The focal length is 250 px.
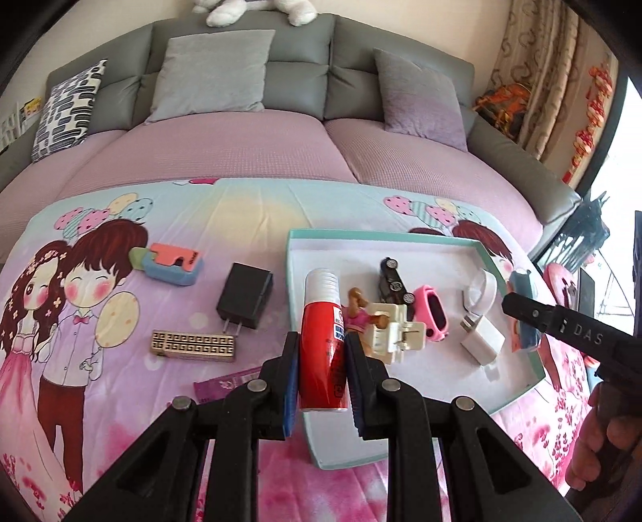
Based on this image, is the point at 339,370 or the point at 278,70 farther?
the point at 278,70

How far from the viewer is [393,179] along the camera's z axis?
1.662 feet

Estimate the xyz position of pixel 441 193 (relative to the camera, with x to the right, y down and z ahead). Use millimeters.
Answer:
(293, -200, 519)

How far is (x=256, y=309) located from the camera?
21.0 cm

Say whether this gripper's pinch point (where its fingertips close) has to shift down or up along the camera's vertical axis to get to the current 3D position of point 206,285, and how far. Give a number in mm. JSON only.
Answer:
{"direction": "up", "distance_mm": 25}

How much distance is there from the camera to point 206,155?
0.427m

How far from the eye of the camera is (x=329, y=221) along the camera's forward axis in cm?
33.1

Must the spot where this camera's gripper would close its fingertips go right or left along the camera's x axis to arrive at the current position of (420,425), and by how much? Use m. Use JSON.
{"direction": "right", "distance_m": 0.029}

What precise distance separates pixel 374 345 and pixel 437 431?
0.395ft

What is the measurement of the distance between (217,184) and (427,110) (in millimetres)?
811

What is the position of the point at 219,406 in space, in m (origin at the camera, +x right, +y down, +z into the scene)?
(-0.035, 0.046, 0.073)

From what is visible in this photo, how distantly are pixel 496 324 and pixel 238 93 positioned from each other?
878 mm

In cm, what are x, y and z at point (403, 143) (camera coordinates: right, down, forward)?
(25.8, -41.0, 64.9)

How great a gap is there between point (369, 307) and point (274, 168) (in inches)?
13.70

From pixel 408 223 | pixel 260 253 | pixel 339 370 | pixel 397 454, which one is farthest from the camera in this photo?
pixel 408 223

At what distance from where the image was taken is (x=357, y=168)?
542mm

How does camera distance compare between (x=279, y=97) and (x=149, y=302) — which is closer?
(x=149, y=302)

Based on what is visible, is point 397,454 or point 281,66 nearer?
point 397,454

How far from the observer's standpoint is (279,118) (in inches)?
25.34

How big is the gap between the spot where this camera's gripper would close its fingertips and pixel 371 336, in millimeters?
76

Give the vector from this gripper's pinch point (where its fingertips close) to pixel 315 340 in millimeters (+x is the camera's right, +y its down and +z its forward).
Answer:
(-2, -6, -24)

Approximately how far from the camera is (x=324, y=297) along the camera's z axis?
4.87 inches

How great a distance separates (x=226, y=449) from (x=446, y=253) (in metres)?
0.363

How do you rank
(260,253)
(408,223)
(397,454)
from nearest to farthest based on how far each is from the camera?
(397,454) < (260,253) < (408,223)

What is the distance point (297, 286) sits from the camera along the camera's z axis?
0.255m

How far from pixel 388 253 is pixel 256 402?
0.887 feet

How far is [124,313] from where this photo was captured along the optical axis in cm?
19.7
